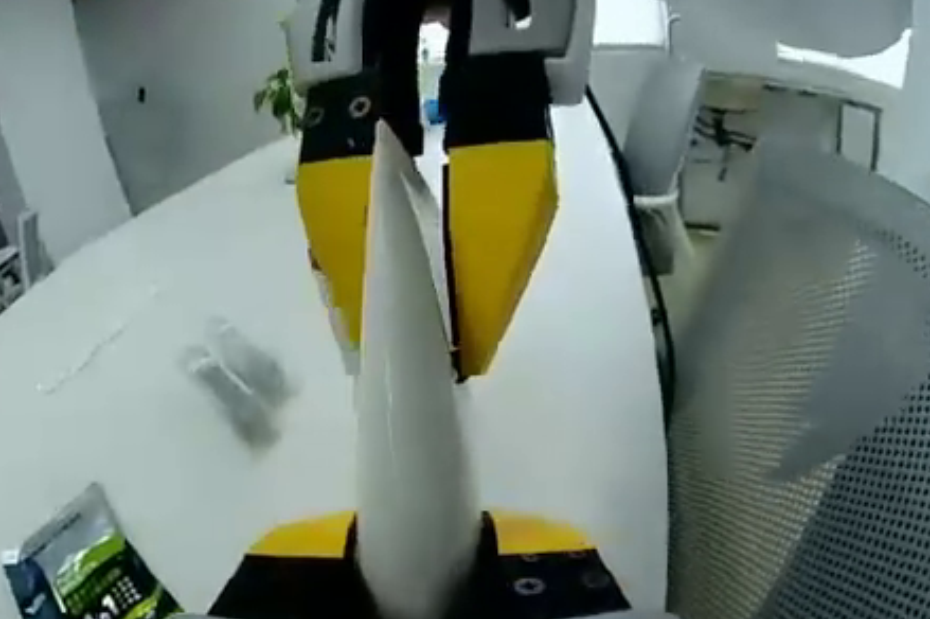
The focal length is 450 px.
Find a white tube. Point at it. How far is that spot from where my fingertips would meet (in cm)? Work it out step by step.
Where the fingertips would meet: pixel (397, 481), depth ~ 12.4 cm
White tube: pixel (414, 499), depth ~ 8.2 cm
Forward = object depth - fingertip depth = 8.2 - 12.4 = -4.2 cm
Right of the fingertips ~ 0.4 cm
Down from the fingertips ~ -1.4 cm
Distance = sqrt(forward**2 + right**2 + down**2) = sqrt((-4.2)**2 + 0.4**2 + (-1.4)**2) = 4.4 cm
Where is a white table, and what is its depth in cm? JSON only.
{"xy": [58, 414], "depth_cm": 35.7}
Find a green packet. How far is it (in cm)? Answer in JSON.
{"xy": [83, 579], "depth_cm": 19.3}
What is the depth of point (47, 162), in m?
2.09
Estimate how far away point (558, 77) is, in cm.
8.5
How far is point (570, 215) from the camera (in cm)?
50.6
